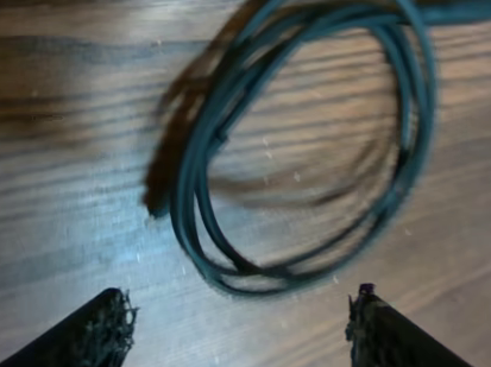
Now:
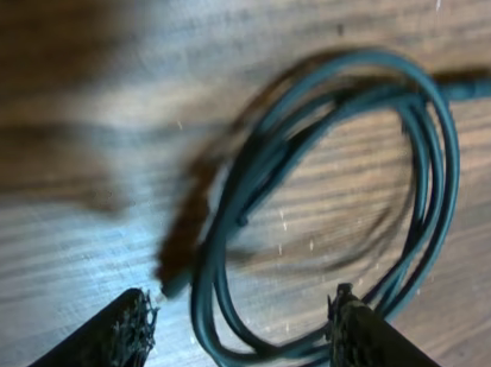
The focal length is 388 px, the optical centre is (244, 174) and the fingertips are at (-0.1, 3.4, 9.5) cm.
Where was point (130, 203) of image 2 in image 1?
[114, 126]
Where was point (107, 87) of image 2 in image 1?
[85, 0]
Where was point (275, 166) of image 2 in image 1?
[248, 83]
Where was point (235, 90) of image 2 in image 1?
[212, 8]
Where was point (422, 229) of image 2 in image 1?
[406, 161]
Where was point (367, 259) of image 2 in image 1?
[354, 195]
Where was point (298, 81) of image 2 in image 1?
out of view
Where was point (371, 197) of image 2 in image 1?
[355, 128]
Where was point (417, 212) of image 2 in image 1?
[401, 141]
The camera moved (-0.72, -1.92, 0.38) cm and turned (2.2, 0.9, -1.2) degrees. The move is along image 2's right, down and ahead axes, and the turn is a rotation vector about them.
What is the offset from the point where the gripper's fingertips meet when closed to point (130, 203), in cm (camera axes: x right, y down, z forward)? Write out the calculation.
Same point in image 1: (114, 126)
Lens distortion: small
Without the rotation = (114, 126) rotated by (-2.2, -0.9, 1.2) degrees = (109, 138)
Shift in y = 138 - 203 = -65 px
Pixels from centre = 138 - 174 = -36 px
Depth = (focal length · move down - pixels from centre · move ahead) / shift = (388 · (-1.92) - (-36) · 0.38) / (-65) = (-744.96 - (-13.68)) / (-65) = -731.28 / (-65) = 11.3 cm
Right of the camera = (x - centre x) · depth / focal length = (130 - 244) · 11.3 / 388 = -3.3 cm
Down from the camera = (y - centre y) · depth / focal length = (203 - 174) · 11.3 / 388 = 0.8 cm
Offset = (right, down, depth) - fingertips = (-3.3, 0.8, 11.3) - (-0.1, 3.4, 9.5) = (-3.2, -2.6, 1.8) cm
If I closed now, would that point be between the fingertips? no
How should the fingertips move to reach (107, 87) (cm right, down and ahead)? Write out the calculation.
Same point in image 1: (85, 0)
Lens distortion: small
Without the rotation = (85, 0) rotated by (-2.2, -0.9, 1.2) degrees = (84, 13)
Shift in y = 13 - 87 = -74 px
Pixels from centre = 13 - 174 = -161 px
Depth = (focal length · move down - pixels from centre · move ahead) / shift = (388 · (-1.92) - (-161) · 0.38) / (-74) = (-744.96 - (-61.18)) / (-74) = -683.78 / (-74) = 9.2 cm
Right of the camera = (x - centre x) · depth / focal length = (107 - 244) · 9.2 / 388 = -3.2 cm
Down from the camera = (y - centre y) · depth / focal length = (87 - 174) · 9.2 / 388 = -2.1 cm
Offset = (right, down, depth) - fingertips = (-3.2, -2.1, 9.2) - (-0.1, 3.4, 9.5) = (-3.1, -5.5, -0.3) cm
If I closed now, would that point be between the fingertips? no
